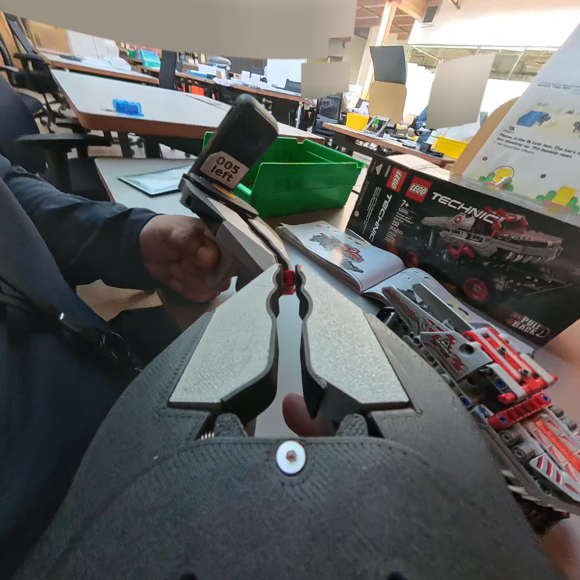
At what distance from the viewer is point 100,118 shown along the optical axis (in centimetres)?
54.8

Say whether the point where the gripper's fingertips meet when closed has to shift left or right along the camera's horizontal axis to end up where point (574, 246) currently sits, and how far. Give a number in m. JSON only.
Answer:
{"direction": "right", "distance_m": 0.315}

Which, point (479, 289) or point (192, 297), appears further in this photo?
point (479, 289)

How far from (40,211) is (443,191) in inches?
18.94

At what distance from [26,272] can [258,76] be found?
150.67 inches

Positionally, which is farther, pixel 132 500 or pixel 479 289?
pixel 479 289

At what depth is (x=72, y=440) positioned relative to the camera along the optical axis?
15.2 cm

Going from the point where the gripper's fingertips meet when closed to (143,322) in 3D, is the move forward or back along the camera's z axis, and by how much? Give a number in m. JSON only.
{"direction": "forward", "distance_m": 0.216}

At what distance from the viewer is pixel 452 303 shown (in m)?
0.353

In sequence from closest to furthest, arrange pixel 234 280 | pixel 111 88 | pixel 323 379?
pixel 323 379
pixel 234 280
pixel 111 88

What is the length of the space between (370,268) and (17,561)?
388 mm

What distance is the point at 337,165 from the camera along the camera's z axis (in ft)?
1.601

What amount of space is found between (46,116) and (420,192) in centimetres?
451.4

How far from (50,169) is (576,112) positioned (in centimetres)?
129.5

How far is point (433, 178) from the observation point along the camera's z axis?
0.350m

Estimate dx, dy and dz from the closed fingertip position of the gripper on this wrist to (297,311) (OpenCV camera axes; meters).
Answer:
(0.009, 0.040, 0.137)

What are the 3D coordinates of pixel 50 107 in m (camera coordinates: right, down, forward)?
(-2.911, -2.213, 2.959)

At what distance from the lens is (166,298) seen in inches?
10.76

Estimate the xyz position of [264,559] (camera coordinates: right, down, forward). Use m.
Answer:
(-0.004, 0.042, 0.038)

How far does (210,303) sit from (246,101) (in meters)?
0.196

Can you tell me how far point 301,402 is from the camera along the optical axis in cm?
19.8

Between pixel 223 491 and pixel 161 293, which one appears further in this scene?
pixel 161 293

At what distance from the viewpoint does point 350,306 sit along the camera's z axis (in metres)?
0.100

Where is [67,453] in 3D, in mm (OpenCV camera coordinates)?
(-134, 98, 147)

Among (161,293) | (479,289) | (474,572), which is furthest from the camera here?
(479,289)

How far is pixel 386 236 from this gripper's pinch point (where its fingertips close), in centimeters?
33.7

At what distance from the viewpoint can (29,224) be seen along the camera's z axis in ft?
0.616
